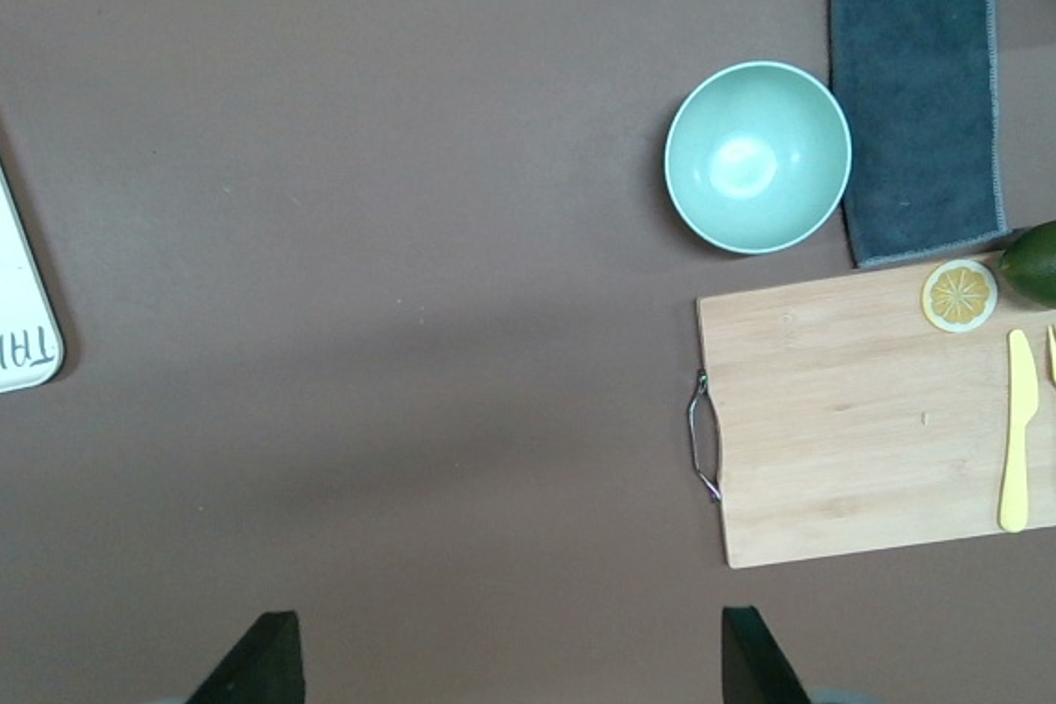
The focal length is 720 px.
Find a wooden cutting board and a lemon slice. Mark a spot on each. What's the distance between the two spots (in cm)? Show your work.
Wooden cutting board: pixel (854, 422), depth ≈ 58.7 cm
Lemon slice: pixel (959, 295), depth ≈ 56.2 cm
Offset in the image plane ≈ 12.7 cm
Depth offset = 58.7 − 56.2 = 2.5 cm
Total distance = √(offset in the image plane² + depth offset²) = √(12.7² + 2.5²) = 12.9 cm
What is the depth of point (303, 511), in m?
0.62
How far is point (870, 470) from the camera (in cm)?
59.4
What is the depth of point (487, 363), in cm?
59.3
